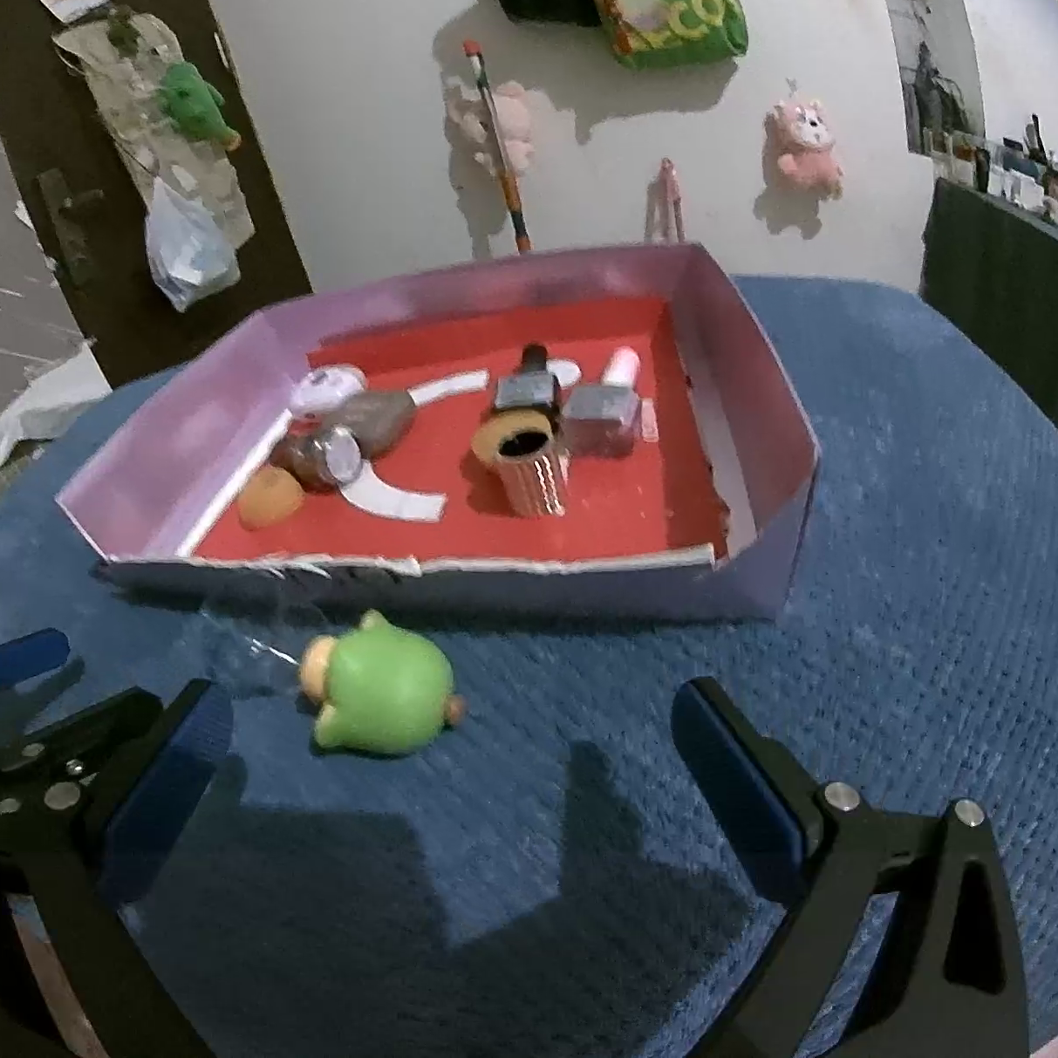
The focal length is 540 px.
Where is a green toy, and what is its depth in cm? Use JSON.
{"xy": [383, 685], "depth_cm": 14.9}
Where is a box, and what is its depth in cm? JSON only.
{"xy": [431, 319], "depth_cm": 34.1}
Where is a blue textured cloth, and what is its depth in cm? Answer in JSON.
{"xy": [528, 886], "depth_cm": 12.0}
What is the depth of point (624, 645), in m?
0.169
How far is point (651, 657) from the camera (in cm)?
16.2
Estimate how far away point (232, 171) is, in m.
1.050
